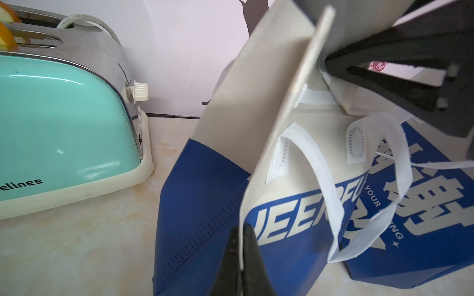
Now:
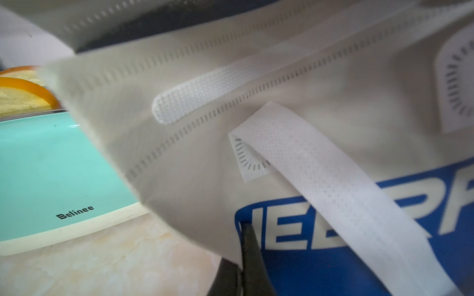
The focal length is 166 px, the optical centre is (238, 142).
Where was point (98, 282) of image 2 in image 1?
[43, 268]
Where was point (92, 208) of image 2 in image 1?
[40, 181]
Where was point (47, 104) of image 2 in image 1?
[3, 43]
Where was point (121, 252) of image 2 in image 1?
[76, 234]
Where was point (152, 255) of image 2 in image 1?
[116, 236]
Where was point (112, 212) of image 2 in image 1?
[66, 189]
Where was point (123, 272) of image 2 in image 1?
[79, 255]
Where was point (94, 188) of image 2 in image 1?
[50, 157]
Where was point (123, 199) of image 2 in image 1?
[84, 174]
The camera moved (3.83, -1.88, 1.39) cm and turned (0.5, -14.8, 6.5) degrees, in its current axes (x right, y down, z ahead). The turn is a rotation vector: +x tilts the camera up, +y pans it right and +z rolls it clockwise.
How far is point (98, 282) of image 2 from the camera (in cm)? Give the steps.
Same point in image 1: (43, 268)
Lens distortion: small, but non-square pixels can throw off triangulation
Estimated depth ≈ 22.4 cm
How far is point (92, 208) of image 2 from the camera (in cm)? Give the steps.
Same point in image 1: (40, 181)
Lens distortion: small
With the camera's turn undone = (40, 181) rotated by (-0.5, 14.8, -6.5) degrees = (125, 190)
Disparity in x = 125 − 92 = 33 px
Pixels from centre = 125 − 238 = -113 px
Depth = (focal length × move right − pixels from centre × move ahead) ÷ disparity = (166 × 3.83 − (-113) × 1.39) ÷ 33 = (635.78 − (-157.07)) ÷ 33 = 792.85 ÷ 33 = 24.0 cm
